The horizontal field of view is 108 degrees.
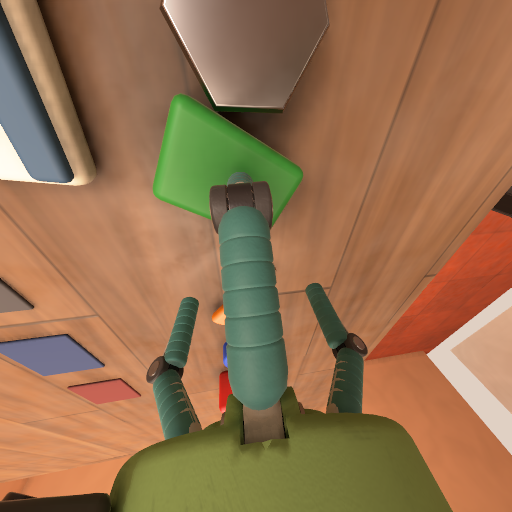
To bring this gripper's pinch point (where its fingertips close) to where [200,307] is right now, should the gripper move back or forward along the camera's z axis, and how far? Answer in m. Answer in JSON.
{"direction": "forward", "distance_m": 0.093}

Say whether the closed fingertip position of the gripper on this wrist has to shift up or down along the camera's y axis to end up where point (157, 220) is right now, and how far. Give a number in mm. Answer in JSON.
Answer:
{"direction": "up", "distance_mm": 37}

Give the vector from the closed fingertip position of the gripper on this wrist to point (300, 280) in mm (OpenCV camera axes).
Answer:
(59, 22, 90)

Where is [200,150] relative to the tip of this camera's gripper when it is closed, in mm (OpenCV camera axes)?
(-23, -61, -40)

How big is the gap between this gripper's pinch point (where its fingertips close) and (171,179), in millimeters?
72

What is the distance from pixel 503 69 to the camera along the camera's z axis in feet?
0.403

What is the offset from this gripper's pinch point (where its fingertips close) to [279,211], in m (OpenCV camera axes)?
(0.020, -0.037, -0.012)

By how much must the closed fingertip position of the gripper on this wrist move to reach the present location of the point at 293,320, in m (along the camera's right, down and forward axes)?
(0.061, 0.089, 0.144)

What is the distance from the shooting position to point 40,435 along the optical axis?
41.2 centimetres

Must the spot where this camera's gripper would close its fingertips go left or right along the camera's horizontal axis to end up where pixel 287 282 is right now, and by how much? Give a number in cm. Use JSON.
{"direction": "right", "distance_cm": 4.3}

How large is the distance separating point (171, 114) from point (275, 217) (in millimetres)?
76

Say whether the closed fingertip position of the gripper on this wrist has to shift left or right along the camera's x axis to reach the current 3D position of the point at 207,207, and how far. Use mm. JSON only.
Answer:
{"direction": "left", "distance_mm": 25}

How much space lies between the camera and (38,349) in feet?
0.727

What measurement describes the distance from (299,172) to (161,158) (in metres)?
0.075

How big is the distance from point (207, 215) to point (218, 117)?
0.051 m

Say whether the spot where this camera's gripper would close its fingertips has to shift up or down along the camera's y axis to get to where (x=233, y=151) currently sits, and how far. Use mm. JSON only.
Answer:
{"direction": "up", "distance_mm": 62}

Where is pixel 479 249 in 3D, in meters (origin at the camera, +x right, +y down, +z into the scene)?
(1.877, -0.055, 1.538)

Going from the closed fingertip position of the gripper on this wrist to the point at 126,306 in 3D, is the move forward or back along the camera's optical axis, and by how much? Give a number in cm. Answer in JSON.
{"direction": "forward", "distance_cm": 7.3}

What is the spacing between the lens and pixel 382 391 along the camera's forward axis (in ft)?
8.161

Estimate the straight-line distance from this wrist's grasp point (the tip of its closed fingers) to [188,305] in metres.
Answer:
0.054
